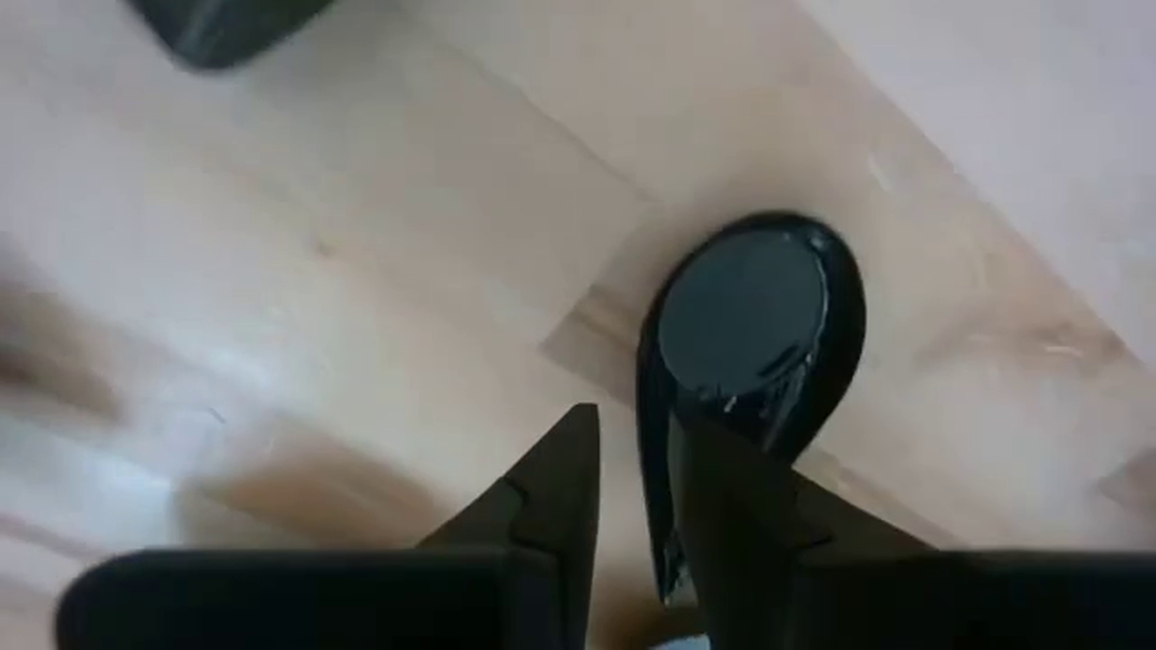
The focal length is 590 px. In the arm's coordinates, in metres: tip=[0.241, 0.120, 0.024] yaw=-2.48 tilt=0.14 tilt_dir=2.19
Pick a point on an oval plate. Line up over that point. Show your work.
Oval plate: at (759, 325)
Spot straight below the gripper: (629, 351)
Gap right in the picture ≈ 0.027 m
Gap up in the picture ≈ 0.009 m
Picture right, in the arm's axes = (cos(yaw), sin(yaw)) = (cos(-2.48), sin(-2.48)) = (-0.789, -0.614)
Picture up, in the arm's axes = (-sin(yaw), cos(yaw)) = (0.614, -0.789)
Move = gap right · picture right + gap up · picture up = 0.027 · (-0.789, -0.614) + 0.009 · (0.614, -0.789) = (-0.016, -0.024) m
New position = tip + move = (0.241, 0.120) + (-0.016, -0.024) = (0.225, 0.096) m
Distance to move = √((-0.016)² + (-0.024)²) = 0.029 m
Lined up to begin with (within 0.02 m)? 0.029 ≥ 0.02, so no
